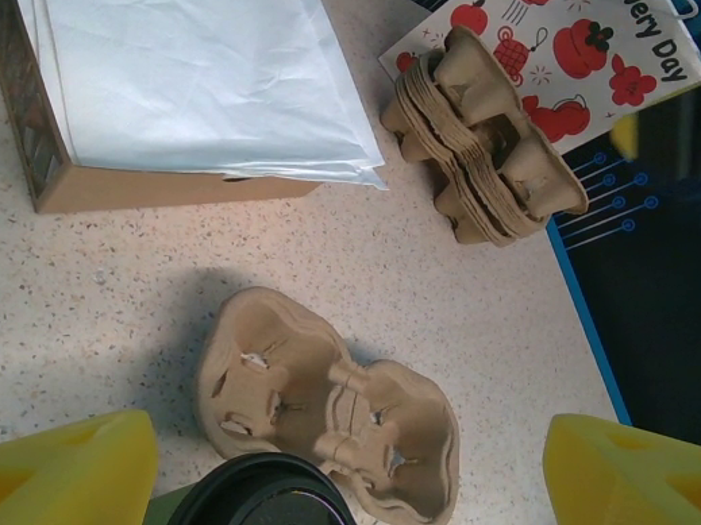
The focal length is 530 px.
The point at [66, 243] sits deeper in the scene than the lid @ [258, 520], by four inches.
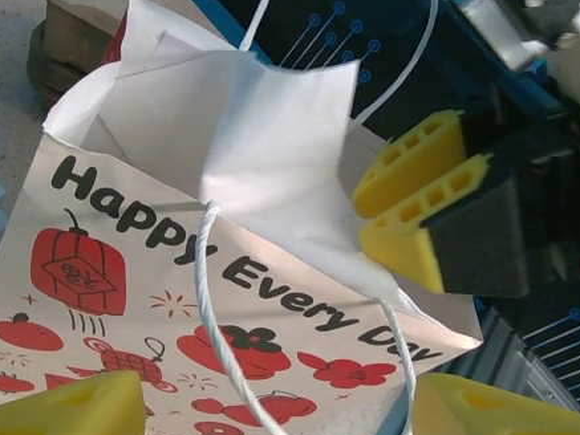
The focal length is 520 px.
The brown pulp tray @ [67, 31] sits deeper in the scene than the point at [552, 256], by eight inches.
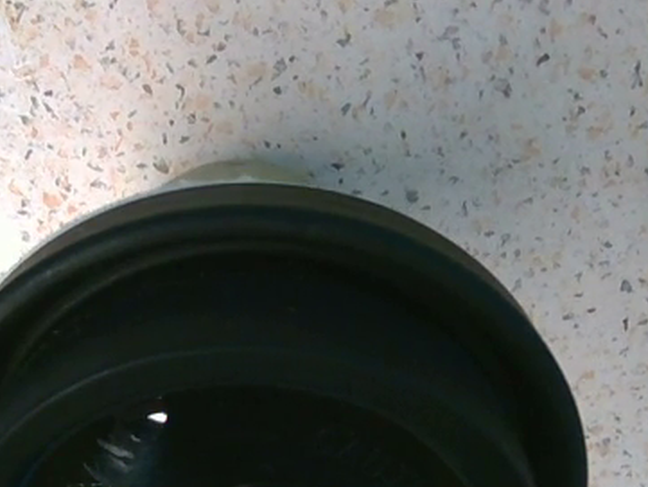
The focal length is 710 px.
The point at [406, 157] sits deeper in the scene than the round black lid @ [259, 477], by five inches.
